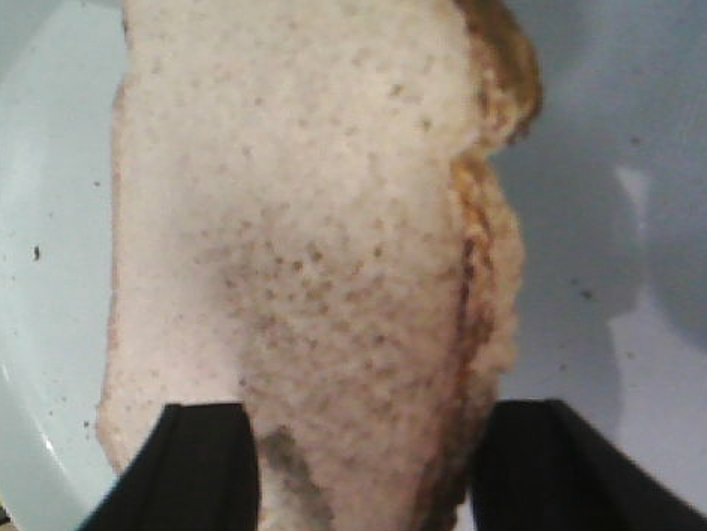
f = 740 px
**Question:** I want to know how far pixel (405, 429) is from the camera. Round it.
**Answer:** 11 centimeters

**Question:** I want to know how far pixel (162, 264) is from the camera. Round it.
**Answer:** 16 centimeters

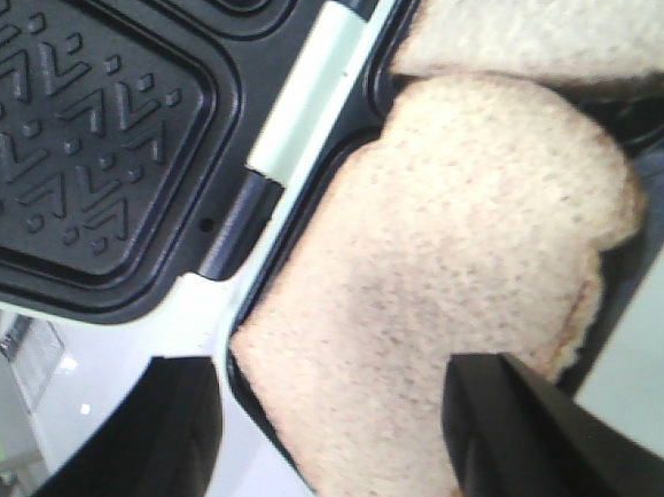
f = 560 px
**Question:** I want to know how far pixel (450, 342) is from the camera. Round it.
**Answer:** 16 centimeters

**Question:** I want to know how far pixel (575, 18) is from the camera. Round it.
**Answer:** 16 centimeters

